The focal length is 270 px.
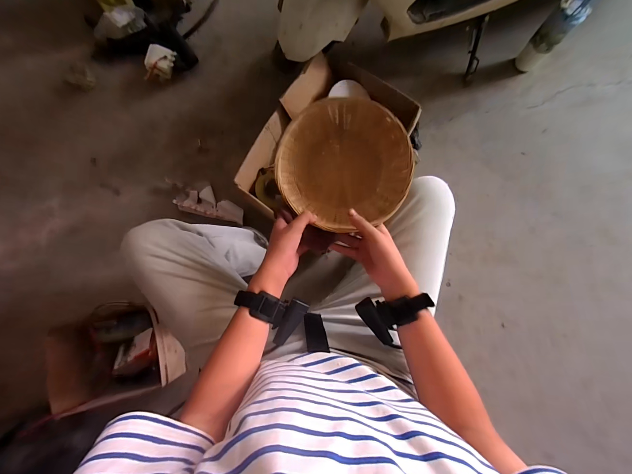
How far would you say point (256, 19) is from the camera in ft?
3.597

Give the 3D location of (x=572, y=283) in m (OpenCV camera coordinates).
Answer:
(0.840, 0.151, 0.886)

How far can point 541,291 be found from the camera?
0.913 m

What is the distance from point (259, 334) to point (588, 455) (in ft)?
3.823

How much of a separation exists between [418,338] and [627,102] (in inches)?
59.60

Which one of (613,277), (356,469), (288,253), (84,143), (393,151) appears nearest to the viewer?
(356,469)

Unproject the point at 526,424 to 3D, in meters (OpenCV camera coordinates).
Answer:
(0.651, 0.580, 0.837)

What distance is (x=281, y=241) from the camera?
1.339ft

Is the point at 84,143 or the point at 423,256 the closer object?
the point at 423,256

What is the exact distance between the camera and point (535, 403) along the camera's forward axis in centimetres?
84.9

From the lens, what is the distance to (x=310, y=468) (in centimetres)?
17.3

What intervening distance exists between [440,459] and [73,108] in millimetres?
1467

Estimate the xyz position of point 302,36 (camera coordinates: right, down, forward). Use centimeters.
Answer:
(-4.0, -58.1, 78.4)

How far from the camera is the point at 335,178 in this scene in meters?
0.490

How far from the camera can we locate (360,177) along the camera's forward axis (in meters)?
0.484

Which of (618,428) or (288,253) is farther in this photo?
(618,428)

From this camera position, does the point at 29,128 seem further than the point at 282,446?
Yes

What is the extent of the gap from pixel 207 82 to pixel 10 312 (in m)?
1.106

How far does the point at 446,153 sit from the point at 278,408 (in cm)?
102.8

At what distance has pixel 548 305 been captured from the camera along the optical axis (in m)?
0.901

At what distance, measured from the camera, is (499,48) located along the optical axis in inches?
39.55

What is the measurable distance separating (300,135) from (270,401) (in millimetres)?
397

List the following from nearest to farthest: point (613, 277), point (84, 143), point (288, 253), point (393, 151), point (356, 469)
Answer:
point (356, 469), point (288, 253), point (393, 151), point (613, 277), point (84, 143)
